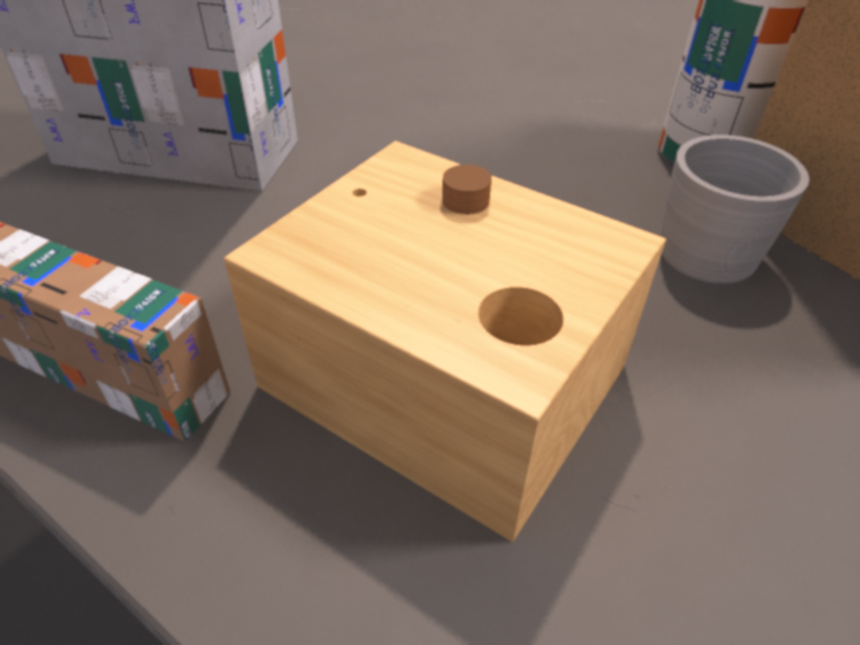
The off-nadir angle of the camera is 46°.
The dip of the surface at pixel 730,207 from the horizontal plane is 87°.
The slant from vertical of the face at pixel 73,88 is 0°.
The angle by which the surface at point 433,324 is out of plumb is 90°.
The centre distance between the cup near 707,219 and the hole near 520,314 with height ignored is 18.8 centimeters.
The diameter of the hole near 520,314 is 3.0 centimeters.
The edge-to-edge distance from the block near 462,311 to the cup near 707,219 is 7.9 centimeters.
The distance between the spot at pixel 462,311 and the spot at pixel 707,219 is 17.4 centimeters.
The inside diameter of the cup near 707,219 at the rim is 5.7 centimeters.
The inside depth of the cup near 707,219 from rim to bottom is 5.4 centimeters.
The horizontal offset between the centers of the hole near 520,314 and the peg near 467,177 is 7.3 centimeters.
